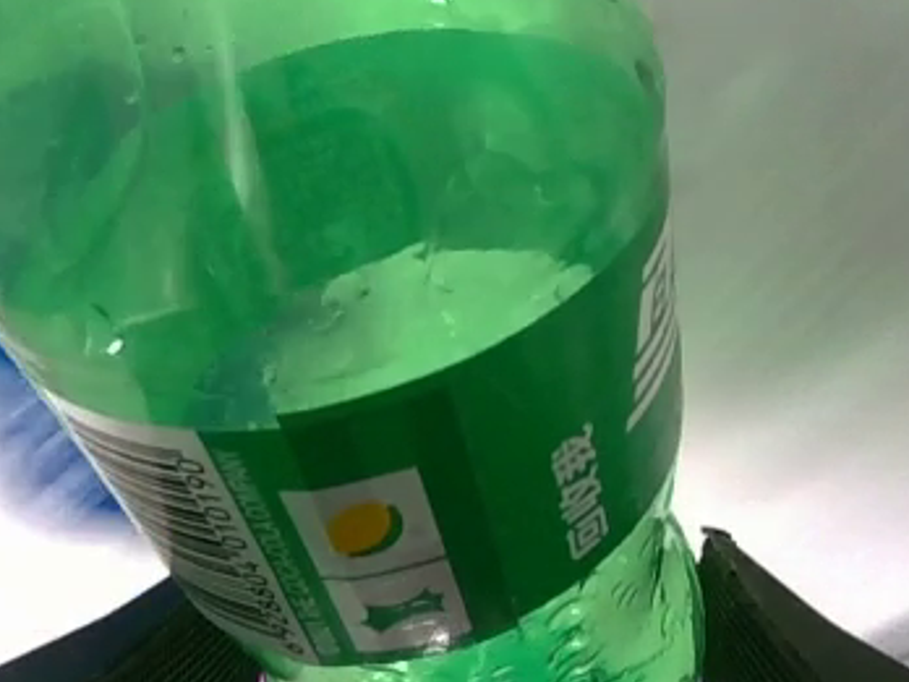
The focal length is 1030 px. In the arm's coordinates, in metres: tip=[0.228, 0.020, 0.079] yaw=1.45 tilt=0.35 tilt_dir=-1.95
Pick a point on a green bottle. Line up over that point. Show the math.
Green bottle: at (372, 291)
Going straight down, the gripper lands at: (485, 550)
Error right in the image ≈ 0.002 m
Error up in the image ≈ 0.067 m
Image right, in the arm's axes = (cos(yaw), sin(yaw)) = (cos(1.45), sin(1.45)) = (0.121, 0.993)
Image up, in the arm's axes = (-sin(yaw), cos(yaw)) = (-0.993, 0.121)
Move = error right * image right + error up * image up = 0.002 * (0.121, 0.993) + 0.067 * (-0.993, 0.121) = (-0.066, 0.010) m
Goal = tip + move = (0.228, 0.020) + (-0.066, 0.010) = (0.162, 0.030) m
Distance to move = sqrt((-0.066)^2 + 0.010^2) = 0.067 m
Lined up before moving (within 0.02 m)? 0.067 >= 0.02, so no
